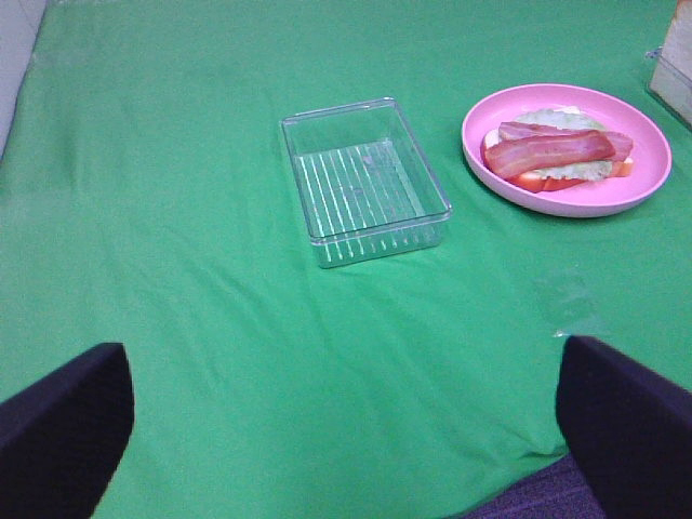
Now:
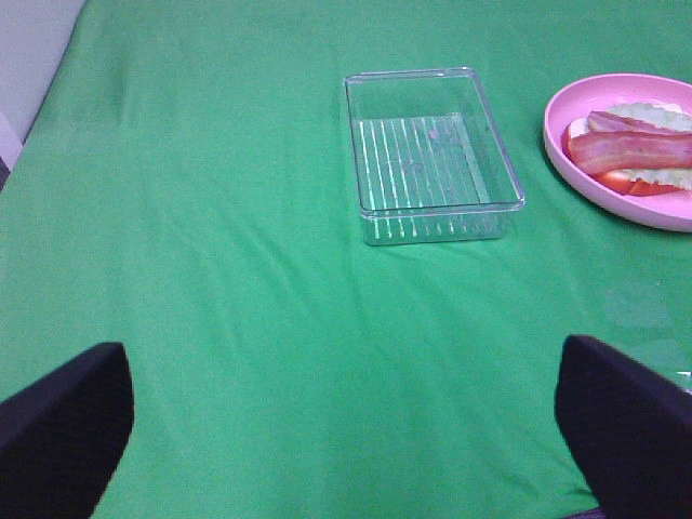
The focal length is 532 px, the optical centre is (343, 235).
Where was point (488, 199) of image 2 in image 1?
[423, 212]
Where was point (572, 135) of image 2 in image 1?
[488, 146]
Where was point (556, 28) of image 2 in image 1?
[464, 50]
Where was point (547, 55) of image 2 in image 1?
[460, 76]
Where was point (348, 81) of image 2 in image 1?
[284, 123]
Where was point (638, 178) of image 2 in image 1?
[548, 176]
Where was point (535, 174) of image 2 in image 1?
[461, 184]
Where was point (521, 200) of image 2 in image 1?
[449, 210]
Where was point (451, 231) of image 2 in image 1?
[394, 245]
